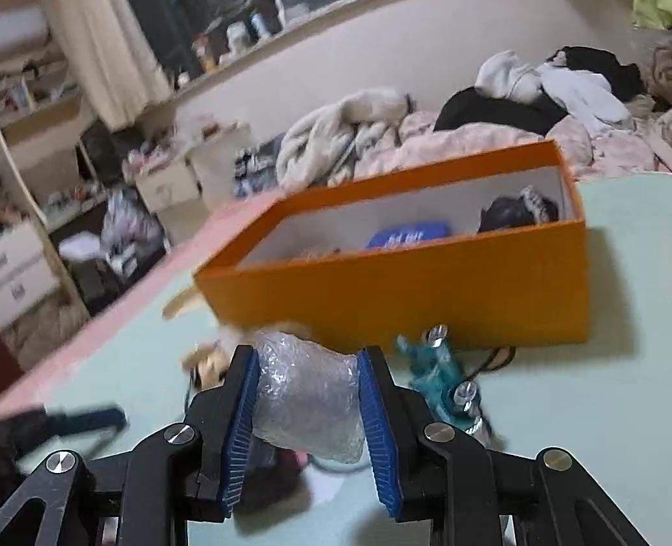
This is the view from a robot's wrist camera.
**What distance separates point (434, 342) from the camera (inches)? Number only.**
7.0

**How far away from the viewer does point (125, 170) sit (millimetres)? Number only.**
1735

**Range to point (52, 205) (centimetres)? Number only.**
162.7

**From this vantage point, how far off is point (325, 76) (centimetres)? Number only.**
138.8

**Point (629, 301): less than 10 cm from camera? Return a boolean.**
false

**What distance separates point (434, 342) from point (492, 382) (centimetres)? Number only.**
3.7

